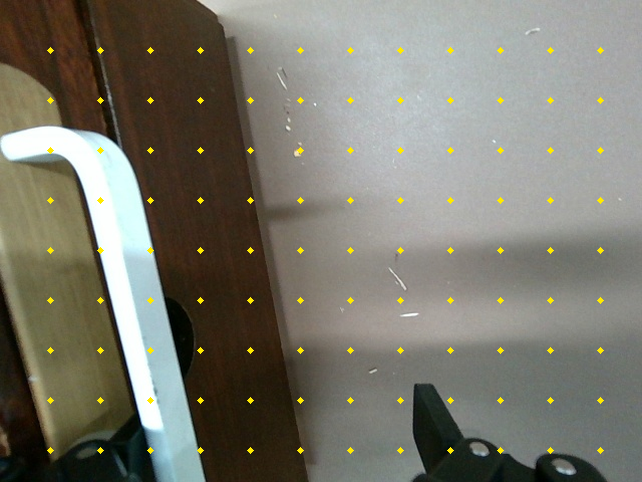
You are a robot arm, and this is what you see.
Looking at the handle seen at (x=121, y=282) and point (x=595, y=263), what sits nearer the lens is the handle seen at (x=121, y=282).
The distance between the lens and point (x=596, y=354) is 0.213 metres.
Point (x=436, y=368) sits 0.243 metres from the camera.
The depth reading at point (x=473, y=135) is 0.212 metres.
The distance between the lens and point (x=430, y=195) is 0.225 metres.
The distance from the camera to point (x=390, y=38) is 0.216 metres.
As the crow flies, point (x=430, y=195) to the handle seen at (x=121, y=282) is 0.172 metres.
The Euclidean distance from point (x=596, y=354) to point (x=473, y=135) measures 0.139 metres.
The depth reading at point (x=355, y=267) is 0.248 metres.
